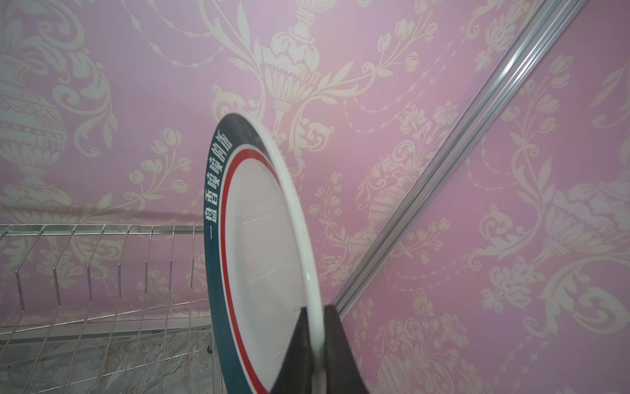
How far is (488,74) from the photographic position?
1.196 ft

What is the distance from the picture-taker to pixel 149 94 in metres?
0.270

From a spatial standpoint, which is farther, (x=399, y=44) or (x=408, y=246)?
(x=408, y=246)

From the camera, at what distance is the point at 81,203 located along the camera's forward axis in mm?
322

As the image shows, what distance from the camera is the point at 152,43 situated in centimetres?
24.5

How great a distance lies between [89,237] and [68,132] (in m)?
0.169

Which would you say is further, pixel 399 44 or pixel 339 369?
pixel 399 44

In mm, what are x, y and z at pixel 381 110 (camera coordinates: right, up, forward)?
(105, 123, 358)

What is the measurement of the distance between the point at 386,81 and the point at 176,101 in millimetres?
292

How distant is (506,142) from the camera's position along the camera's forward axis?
14.24 inches

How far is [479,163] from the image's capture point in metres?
0.394

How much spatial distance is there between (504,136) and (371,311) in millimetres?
459

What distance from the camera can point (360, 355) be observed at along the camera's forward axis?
1.905ft

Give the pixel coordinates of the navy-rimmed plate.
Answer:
[259, 255]

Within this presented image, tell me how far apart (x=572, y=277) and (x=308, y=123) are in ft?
1.291

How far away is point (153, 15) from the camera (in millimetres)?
233

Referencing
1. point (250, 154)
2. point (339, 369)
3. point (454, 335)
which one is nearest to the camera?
point (339, 369)

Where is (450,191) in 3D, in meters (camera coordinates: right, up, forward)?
(0.261, 0.001, 0.432)
